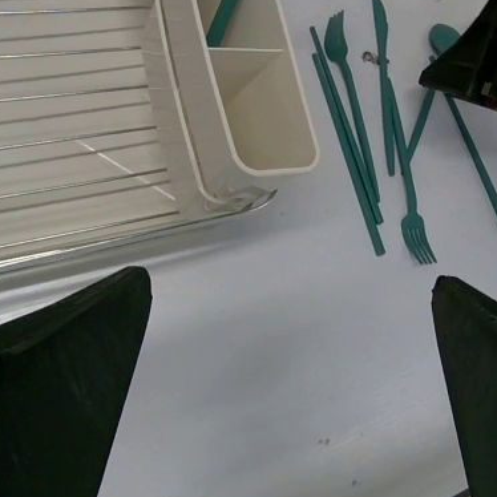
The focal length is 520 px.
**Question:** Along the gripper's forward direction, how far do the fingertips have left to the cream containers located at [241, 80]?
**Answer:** 15.3 centimeters

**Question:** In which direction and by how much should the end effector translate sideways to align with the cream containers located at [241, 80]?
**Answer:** left 3.2 centimeters

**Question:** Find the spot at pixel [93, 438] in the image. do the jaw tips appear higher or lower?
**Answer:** higher

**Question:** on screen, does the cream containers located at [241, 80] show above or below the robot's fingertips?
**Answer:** above

